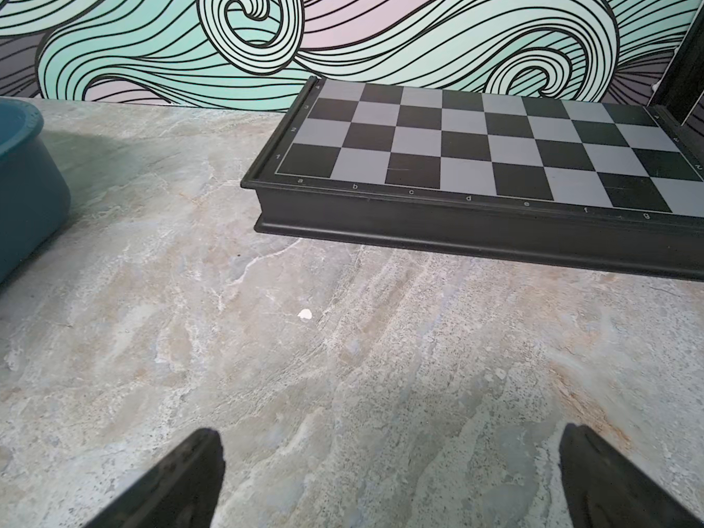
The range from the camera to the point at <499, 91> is 400 mm.
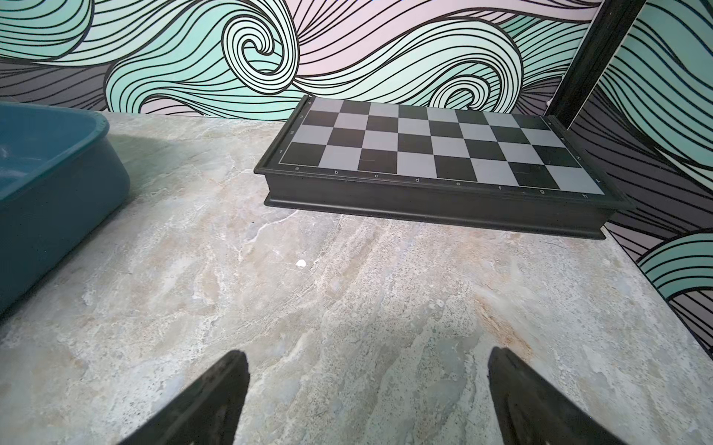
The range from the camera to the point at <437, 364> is 169 mm.
